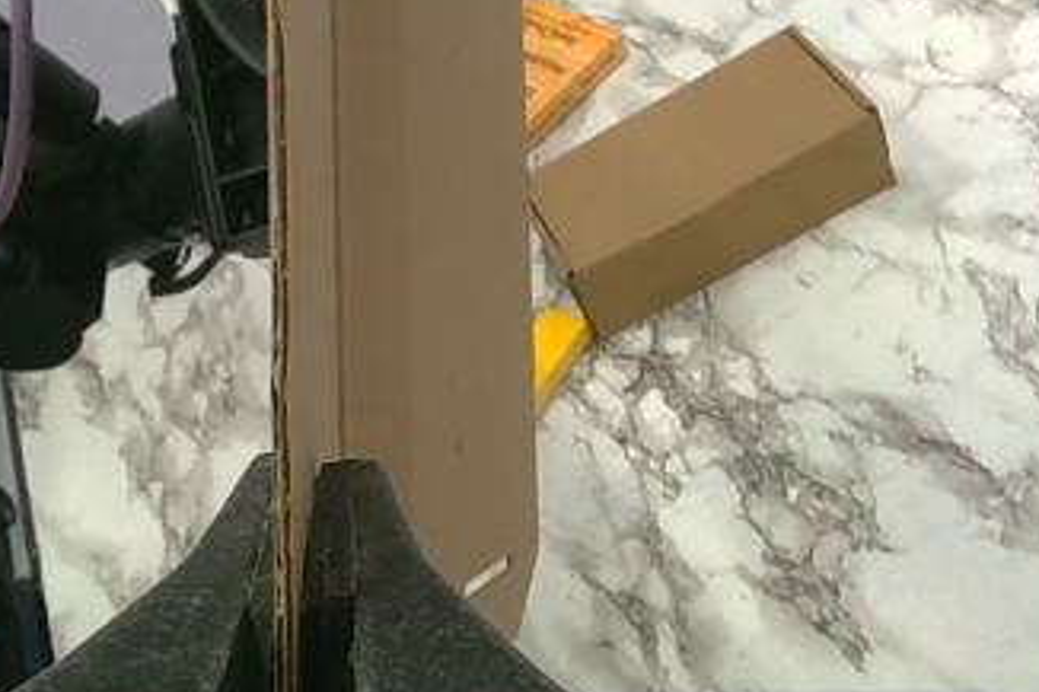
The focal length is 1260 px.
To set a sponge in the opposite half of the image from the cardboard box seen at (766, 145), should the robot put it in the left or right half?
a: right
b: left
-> b: left
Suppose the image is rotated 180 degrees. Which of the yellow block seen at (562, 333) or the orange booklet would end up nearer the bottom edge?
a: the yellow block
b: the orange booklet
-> b: the orange booklet
